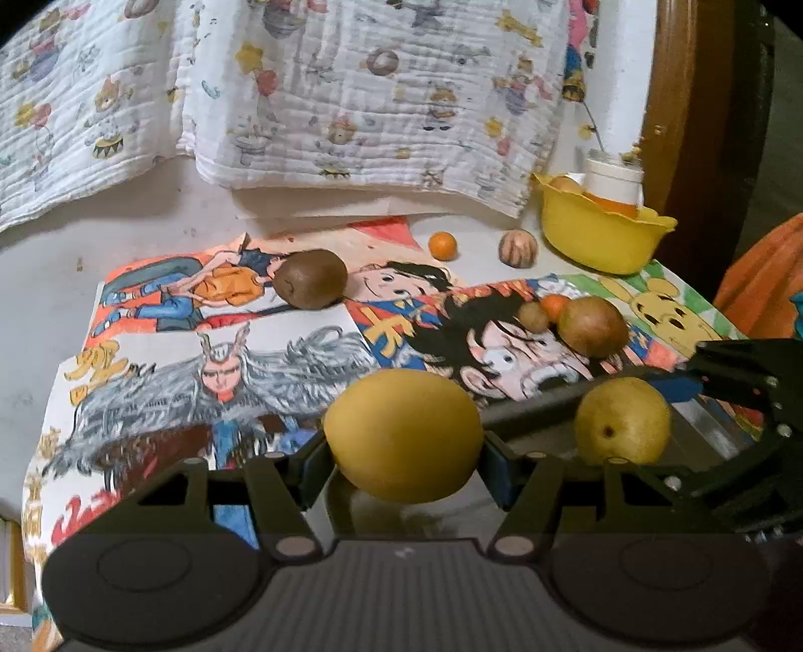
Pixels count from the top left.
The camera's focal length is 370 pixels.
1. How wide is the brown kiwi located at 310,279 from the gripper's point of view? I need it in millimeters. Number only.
63
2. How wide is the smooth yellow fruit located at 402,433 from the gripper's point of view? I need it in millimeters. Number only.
54
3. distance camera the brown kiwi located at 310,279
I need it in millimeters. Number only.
290
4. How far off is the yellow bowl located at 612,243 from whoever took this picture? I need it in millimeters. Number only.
407
